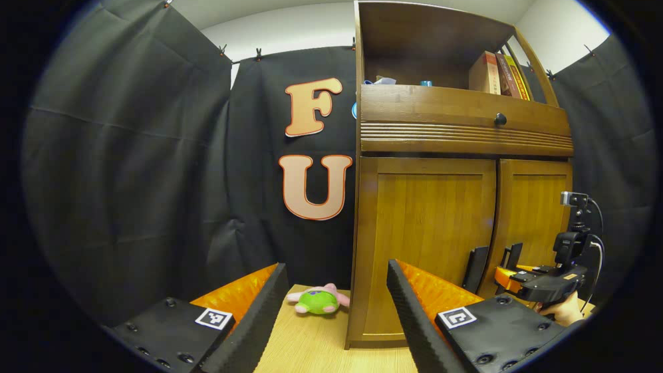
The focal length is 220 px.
Depth estimate for the dark knob at (500, 120), please.
=> 30.3 centimeters.
From the camera's viewpoint, is the point at (272, 282) closer in than the point at (431, 268)? (Y/N)
=> Y.
In this image, is the wooden shoe cabinet at (376, 245) over 90 centimeters away from the camera? (Y/N)
=> N.
In this picture, how far from the camera is the point at (271, 22)?
=> 116.8 centimeters.
Guess how far the point at (278, 243) is from the lens.
=> 102.6 centimeters.
Measure how far the wooden shoe cabinet at (376, 245) and the dark knob at (500, 120) are from each other.
=> 37.6 centimeters.
Find the distance between the point at (271, 22) and the point at (217, 54).
=> 72.3 centimeters.
